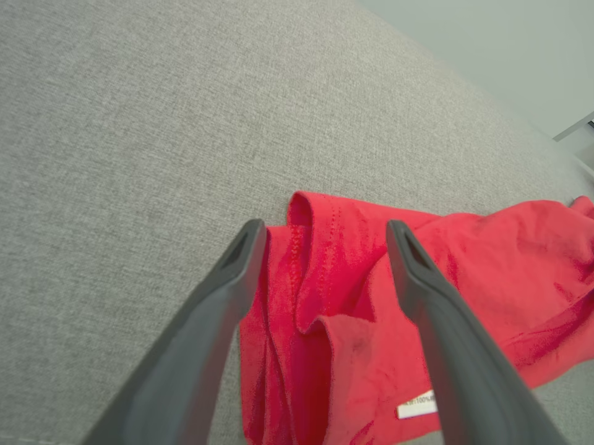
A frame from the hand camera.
Note to self: check how much farther point 328,61 is from the camera than point 127,243.

9.7 centimetres

what is distance of point 87,335 to the camera

11.8 centimetres

Where along the depth axis is point 275,321, counting from the camera?

13.9 centimetres

Which is nearer to the camera, would you say: point 232,109 or point 157,279?

point 157,279

For the log: distance between point 403,375 and point 328,61?

21.4 centimetres

Please compute the straight-line distance between point 232,109 and point 87,335.

12.5 centimetres

In this picture, how far from the camera is point 403,375?

14.0 centimetres

